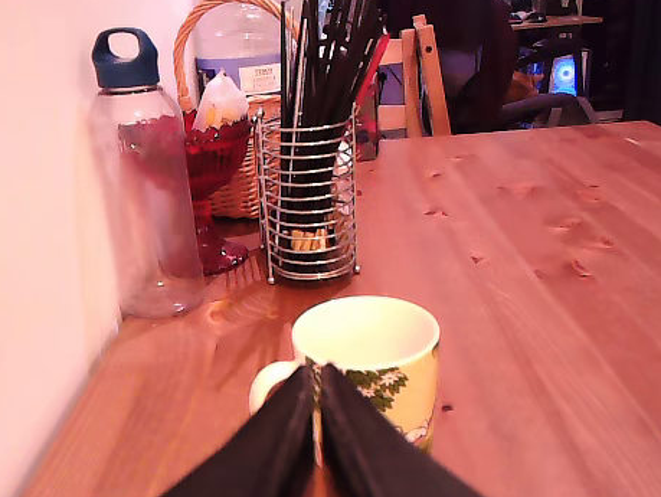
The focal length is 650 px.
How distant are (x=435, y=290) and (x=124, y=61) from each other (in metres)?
0.336

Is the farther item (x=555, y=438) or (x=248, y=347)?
(x=248, y=347)

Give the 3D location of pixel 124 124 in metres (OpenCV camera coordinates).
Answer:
(-0.165, -0.099, 0.509)

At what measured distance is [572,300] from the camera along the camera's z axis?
0.574 metres

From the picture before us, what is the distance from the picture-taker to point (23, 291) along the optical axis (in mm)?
425

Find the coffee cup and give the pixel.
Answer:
(367, 366)

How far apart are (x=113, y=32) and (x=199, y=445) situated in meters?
0.351

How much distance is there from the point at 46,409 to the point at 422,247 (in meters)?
0.414

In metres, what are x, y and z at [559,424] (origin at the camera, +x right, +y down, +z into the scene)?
(0.142, 0.109, 0.418)

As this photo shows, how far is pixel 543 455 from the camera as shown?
0.390 m

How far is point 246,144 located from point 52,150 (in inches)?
9.67

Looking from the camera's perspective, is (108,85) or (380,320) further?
(108,85)

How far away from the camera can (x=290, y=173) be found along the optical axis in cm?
57.5

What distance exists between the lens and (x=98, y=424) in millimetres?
437

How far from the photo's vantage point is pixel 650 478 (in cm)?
37.0

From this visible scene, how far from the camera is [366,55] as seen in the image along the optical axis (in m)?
0.542

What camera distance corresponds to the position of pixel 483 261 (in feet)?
2.188

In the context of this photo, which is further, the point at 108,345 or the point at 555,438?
the point at 108,345
